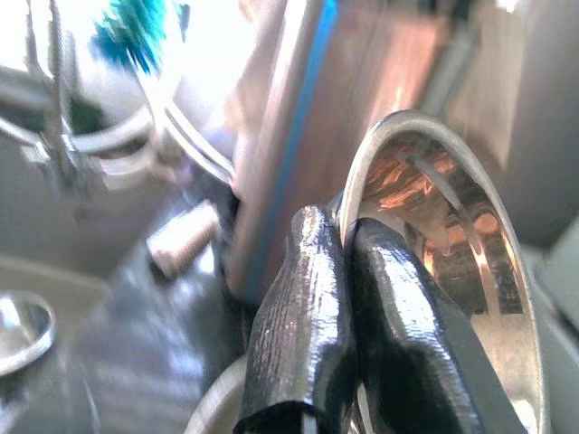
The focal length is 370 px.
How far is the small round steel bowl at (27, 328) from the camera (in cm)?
47.8
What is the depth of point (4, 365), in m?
0.411
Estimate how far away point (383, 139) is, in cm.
11.2
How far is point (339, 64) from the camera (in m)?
0.207
